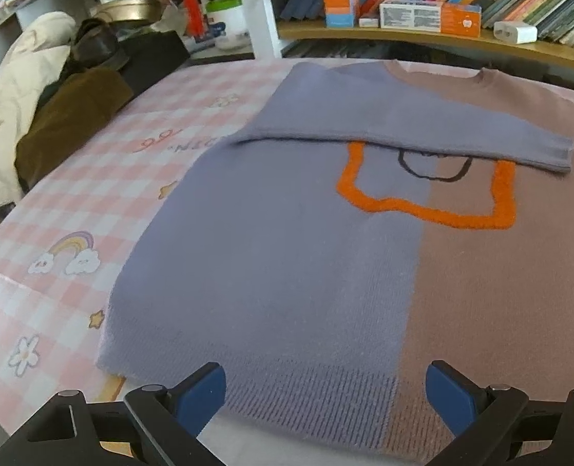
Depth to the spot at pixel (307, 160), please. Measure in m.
It's about 0.323 m away.
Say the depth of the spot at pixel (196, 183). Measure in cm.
Looks like 32.9 cm.
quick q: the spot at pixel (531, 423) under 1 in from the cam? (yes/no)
No.
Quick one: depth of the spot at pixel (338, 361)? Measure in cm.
Looks like 18.8 cm.
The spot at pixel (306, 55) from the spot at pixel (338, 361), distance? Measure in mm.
Roughly 557 mm.
